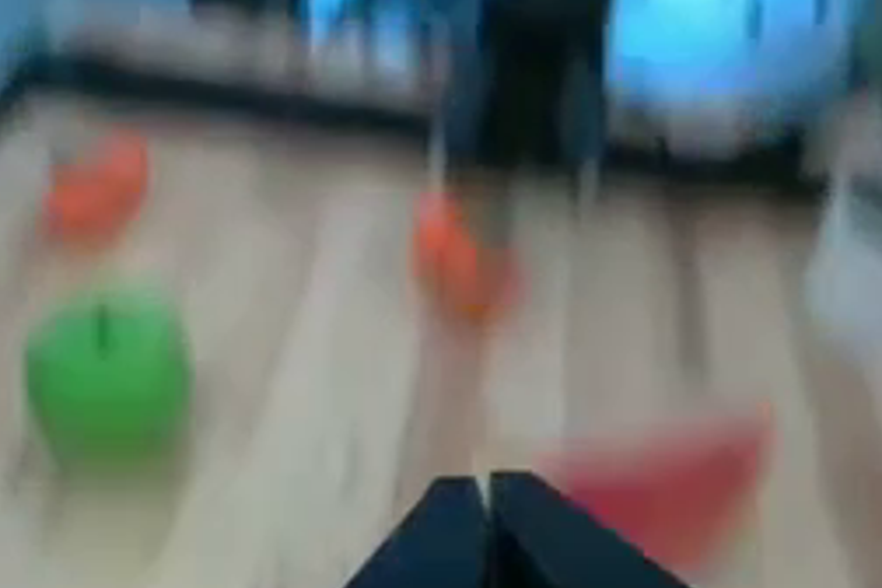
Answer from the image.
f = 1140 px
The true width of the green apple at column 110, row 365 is 0.073 m.
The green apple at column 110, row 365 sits 0.508 m from the camera.
